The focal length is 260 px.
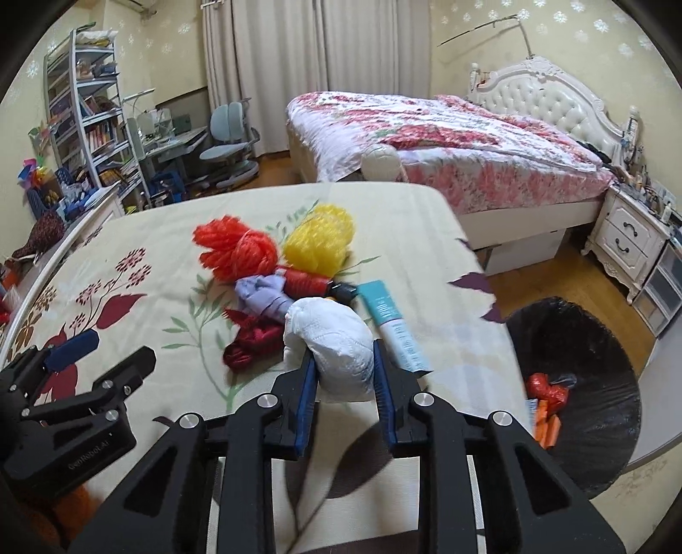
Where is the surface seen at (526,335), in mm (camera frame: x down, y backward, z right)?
(66, -287, 245)

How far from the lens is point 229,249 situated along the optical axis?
7.89 inches

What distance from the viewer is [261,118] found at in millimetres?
2222

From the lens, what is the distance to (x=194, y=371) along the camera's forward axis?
16.3 centimetres

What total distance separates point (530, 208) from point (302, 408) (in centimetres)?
110.4

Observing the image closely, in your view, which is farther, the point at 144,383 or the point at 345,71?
the point at 345,71

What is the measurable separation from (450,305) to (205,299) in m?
0.21

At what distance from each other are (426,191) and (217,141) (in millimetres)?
2606

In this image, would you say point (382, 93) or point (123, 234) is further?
point (382, 93)

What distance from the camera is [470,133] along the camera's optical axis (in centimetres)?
70.3

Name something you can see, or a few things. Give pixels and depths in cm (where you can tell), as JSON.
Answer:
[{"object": "black-lined trash bin", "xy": [597, 341]}, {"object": "teal tube", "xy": [394, 328], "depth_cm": 17.5}, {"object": "dark red wad", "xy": [252, 343], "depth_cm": 15.9}, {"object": "red mesh ball", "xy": [237, 252]}, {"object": "white crumpled paper wad", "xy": [336, 341], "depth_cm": 10.2}, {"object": "yellow mesh ball", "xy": [320, 237]}]

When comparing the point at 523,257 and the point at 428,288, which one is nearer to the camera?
the point at 428,288

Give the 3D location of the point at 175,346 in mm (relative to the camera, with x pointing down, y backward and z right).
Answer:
(49, -179, -138)

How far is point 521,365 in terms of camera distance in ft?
0.97

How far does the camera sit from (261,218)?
31.5cm

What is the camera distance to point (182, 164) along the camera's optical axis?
211.2 centimetres

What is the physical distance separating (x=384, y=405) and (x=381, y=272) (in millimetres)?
162

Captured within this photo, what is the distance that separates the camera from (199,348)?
0.584 feet
